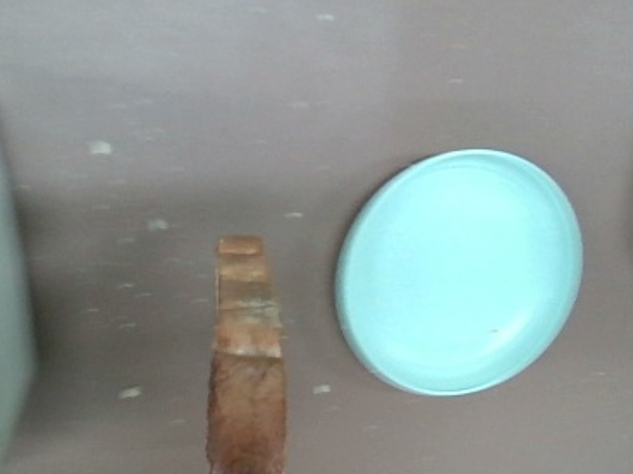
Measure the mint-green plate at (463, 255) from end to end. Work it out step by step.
Real span ~ 19.8 cm
Edge pixels: (460, 151), (460, 394)
Span in the image = 394 - 151 = 243 px
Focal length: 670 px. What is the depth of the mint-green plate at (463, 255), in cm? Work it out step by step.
Distance from the camera = focal length * real span / span in the image = 670 * 19.8 / 243 = 54.6 cm
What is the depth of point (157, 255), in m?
0.49
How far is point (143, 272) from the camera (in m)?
0.49
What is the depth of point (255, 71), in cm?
46.7
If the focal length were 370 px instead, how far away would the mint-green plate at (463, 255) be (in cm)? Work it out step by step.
Distance from the camera = focal length * real span / span in the image = 370 * 19.8 / 243 = 30.1 cm
